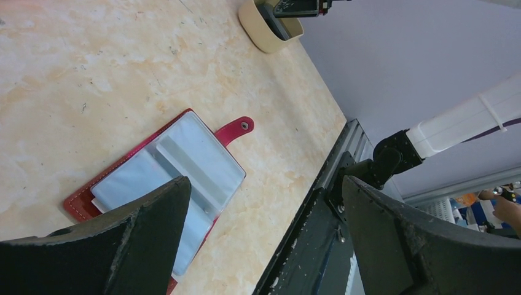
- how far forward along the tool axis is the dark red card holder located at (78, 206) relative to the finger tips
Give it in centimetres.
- 0.5 cm
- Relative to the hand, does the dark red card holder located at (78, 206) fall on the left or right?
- Left
